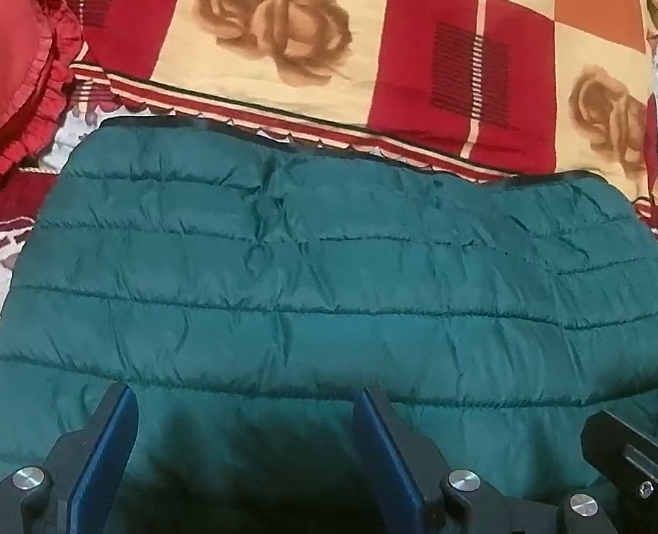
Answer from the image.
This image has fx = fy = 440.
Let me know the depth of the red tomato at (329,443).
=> No red tomato in this image.
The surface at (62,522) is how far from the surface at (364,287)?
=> Around 15.8 cm.
